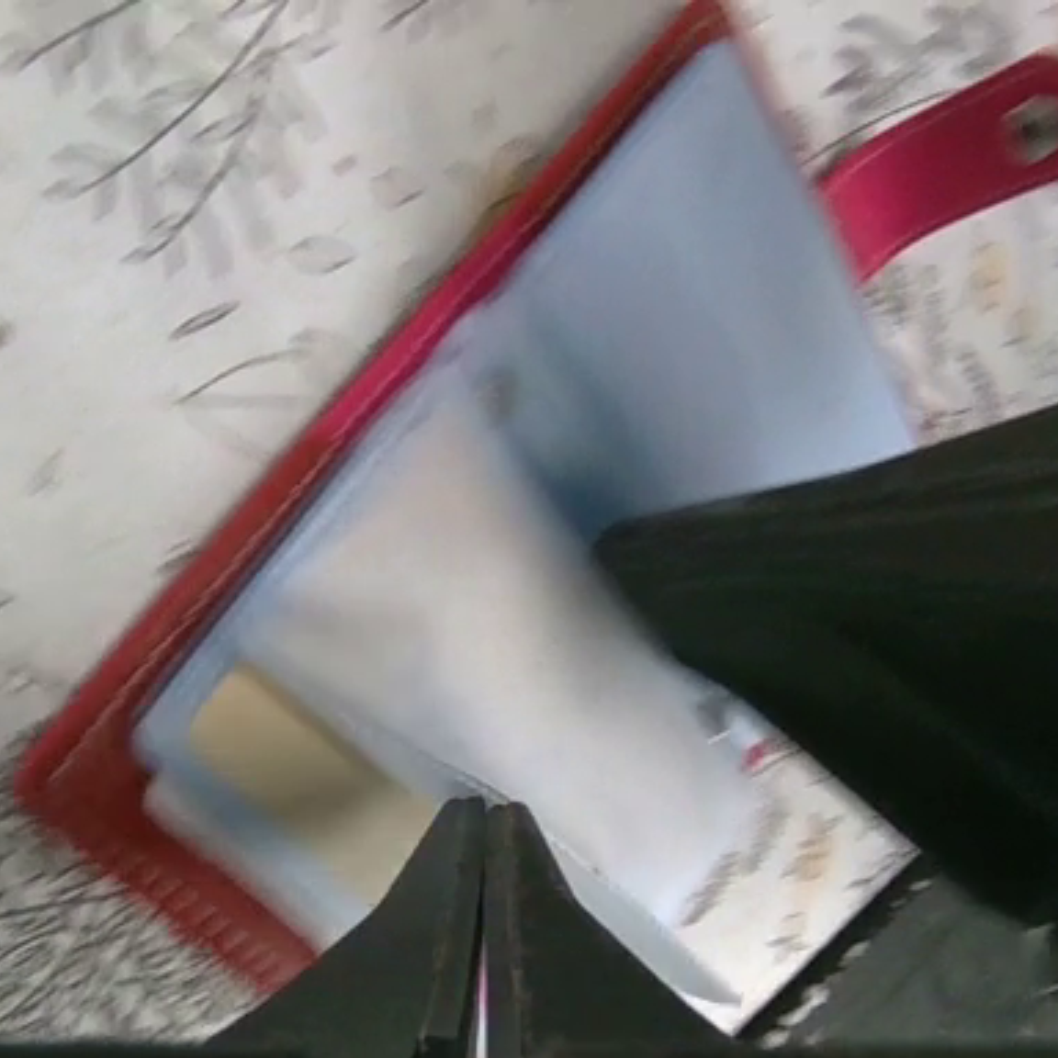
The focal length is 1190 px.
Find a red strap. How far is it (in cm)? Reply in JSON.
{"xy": [940, 166], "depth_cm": 20.8}
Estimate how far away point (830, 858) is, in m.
0.241
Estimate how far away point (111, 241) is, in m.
0.132
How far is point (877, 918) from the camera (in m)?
0.256
